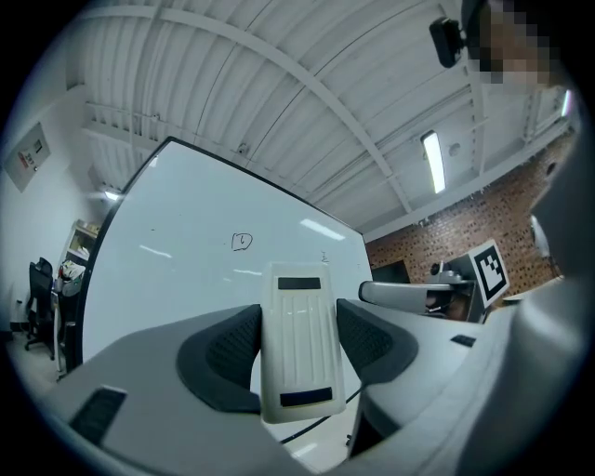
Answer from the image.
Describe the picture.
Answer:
A gripper holds a pale, ribbed eraser-like block in front of a large whiteboard in a room with a white beamed ceiling.
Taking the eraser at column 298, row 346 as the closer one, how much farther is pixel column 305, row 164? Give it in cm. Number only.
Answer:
163.6
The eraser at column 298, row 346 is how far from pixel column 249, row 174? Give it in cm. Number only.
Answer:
54.4
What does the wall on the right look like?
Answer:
It has a brown brick pattern.
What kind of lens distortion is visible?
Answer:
Strong fisheye distortion with dark corners.
